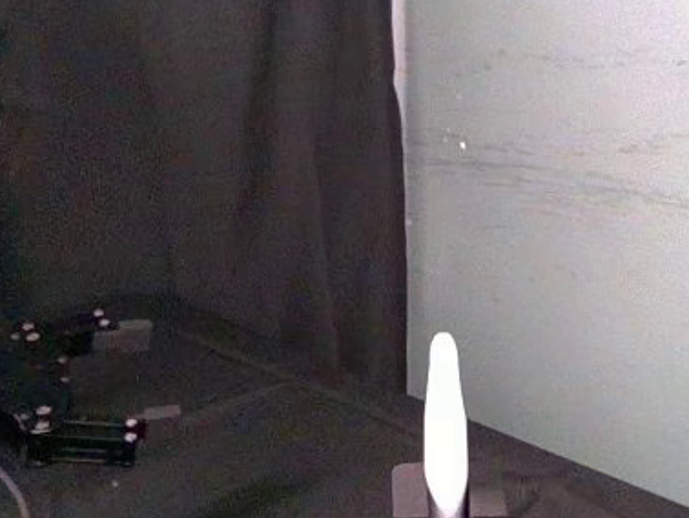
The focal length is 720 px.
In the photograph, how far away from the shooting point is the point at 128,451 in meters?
0.380

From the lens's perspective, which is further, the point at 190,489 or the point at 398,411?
the point at 398,411

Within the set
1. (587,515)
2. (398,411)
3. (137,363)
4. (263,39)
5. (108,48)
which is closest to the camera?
(587,515)

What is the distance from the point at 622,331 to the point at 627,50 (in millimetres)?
308

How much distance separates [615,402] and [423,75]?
466 millimetres

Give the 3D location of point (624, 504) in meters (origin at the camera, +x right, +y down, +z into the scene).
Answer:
(0.183, 0.160, 0.464)

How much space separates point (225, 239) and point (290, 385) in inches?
12.97

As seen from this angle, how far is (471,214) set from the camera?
0.910 m

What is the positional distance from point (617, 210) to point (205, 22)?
20.61 inches

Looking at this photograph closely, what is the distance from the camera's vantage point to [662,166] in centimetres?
72.0

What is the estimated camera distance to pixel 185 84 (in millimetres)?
863

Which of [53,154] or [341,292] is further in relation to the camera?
[341,292]

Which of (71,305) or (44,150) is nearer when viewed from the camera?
(44,150)

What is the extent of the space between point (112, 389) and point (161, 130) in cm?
34.3

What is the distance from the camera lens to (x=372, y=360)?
996 mm

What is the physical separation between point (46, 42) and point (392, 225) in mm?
459

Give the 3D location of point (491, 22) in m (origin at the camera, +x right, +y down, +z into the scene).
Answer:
(0.175, -0.281, 0.830)

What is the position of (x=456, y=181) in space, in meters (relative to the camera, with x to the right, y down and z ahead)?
(0.145, -0.100, 0.917)

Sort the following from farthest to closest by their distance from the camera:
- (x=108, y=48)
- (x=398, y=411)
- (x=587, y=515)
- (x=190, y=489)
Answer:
(x=108, y=48) > (x=398, y=411) > (x=190, y=489) > (x=587, y=515)

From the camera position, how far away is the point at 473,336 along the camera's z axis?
94.7 cm

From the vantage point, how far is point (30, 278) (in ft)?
2.784

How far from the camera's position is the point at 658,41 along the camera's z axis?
0.696m

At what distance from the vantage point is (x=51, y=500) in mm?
499
